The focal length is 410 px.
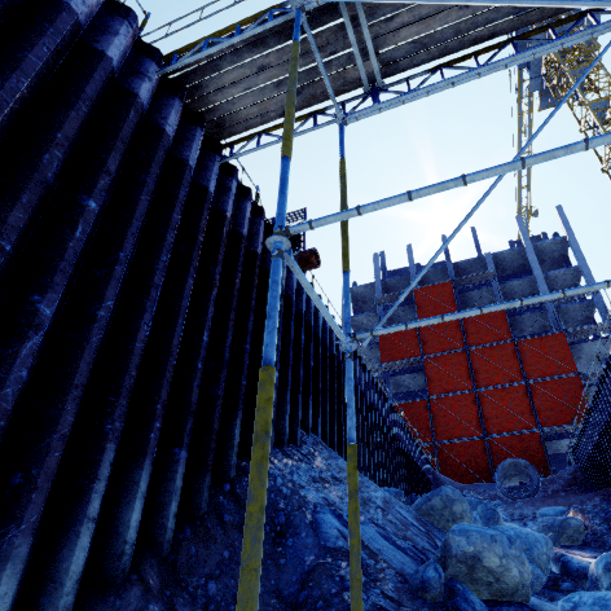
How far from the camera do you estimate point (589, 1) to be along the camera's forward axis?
300 centimetres

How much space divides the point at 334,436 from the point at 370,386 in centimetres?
453

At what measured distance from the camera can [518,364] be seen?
32.4 metres

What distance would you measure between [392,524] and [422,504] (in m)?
2.79

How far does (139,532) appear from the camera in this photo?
4.14 metres

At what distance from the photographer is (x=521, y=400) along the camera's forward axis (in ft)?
101

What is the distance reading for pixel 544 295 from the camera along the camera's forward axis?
3.47 metres

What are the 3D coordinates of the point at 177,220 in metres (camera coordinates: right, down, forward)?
(-1.65, -1.09, 5.83)

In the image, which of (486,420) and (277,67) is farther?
(486,420)

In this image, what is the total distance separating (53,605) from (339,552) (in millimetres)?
2728

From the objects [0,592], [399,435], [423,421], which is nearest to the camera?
[0,592]

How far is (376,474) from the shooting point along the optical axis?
1189 centimetres

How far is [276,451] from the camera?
265 inches

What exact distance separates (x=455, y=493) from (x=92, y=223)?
7947 mm

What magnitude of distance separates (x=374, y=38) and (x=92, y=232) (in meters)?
4.67

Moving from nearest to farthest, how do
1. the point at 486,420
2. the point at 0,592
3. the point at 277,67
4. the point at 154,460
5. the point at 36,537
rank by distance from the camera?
the point at 0,592
the point at 36,537
the point at 154,460
the point at 277,67
the point at 486,420

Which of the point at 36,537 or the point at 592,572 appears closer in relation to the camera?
the point at 36,537

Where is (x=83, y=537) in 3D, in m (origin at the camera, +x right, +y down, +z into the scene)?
(-1.80, 1.93, 3.48)

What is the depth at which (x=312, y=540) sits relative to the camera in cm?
472

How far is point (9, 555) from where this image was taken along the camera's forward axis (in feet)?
9.82

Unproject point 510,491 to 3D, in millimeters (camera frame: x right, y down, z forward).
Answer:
(11378, 10280, 21029)

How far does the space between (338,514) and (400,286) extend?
4311cm
